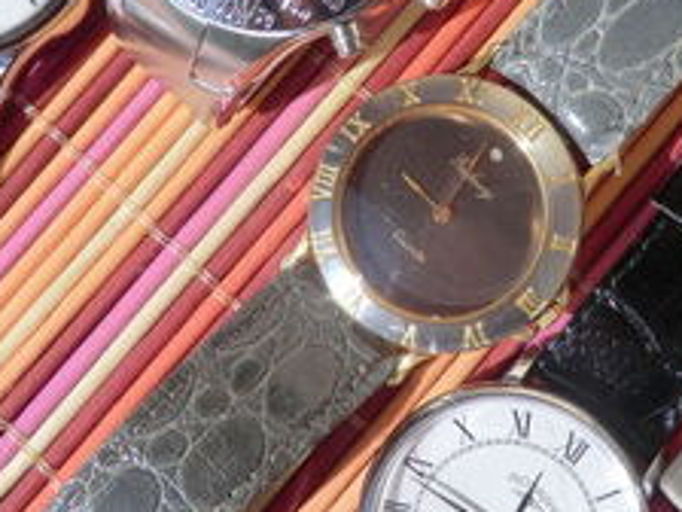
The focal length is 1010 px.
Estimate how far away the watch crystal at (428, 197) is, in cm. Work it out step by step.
Opposite edges: (446, 73), (446, 354)
Physical size ≈ 3.5 cm
Apparent size = 354 - 73 = 281 px
Depth = focal length × physical size / apparent size = 1010 × 3.5 / 281 = 12.6 cm
